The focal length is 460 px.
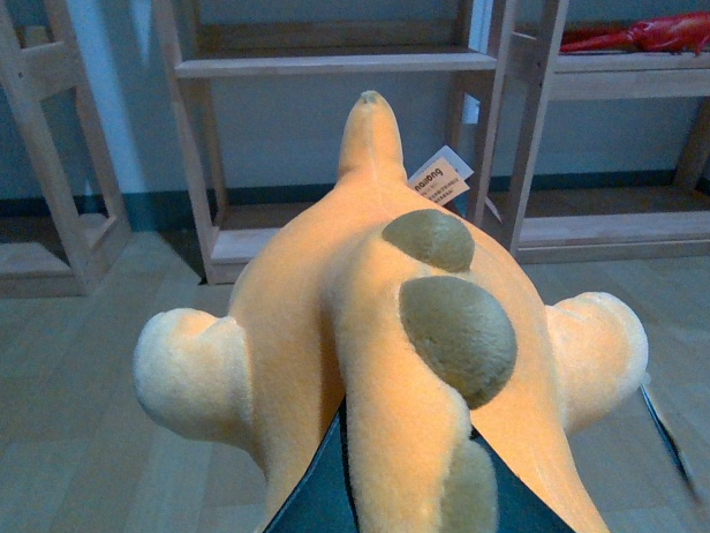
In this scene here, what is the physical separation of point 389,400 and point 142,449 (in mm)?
775

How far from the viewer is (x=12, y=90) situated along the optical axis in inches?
34.06

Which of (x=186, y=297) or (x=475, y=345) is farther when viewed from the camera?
(x=186, y=297)

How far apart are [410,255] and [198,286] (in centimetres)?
107.8

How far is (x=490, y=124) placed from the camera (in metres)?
1.06

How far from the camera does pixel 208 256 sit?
109.6 cm

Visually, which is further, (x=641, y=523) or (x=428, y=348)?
(x=641, y=523)

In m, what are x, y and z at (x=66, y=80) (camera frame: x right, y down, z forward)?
(-0.653, -0.421, 1.021)

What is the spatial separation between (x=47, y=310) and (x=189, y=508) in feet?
2.08

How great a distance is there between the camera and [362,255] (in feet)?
0.30

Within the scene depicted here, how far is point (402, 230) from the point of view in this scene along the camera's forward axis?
90mm

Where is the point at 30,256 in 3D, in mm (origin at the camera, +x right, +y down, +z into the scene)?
(-782, -23, 1085)

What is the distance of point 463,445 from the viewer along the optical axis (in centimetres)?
6.6

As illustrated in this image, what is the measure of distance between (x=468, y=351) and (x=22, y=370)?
1033 mm

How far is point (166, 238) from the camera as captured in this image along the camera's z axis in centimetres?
128.3

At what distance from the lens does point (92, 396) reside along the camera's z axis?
79.9cm

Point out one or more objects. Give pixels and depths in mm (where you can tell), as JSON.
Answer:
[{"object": "floor", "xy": [73, 426], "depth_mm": 749}, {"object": "shelves", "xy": [332, 64]}, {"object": "paper tag", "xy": [438, 177]}, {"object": "toy", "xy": [372, 335], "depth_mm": 77}]

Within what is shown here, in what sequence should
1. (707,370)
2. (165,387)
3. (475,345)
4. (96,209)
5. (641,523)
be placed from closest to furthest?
(475,345), (165,387), (641,523), (707,370), (96,209)
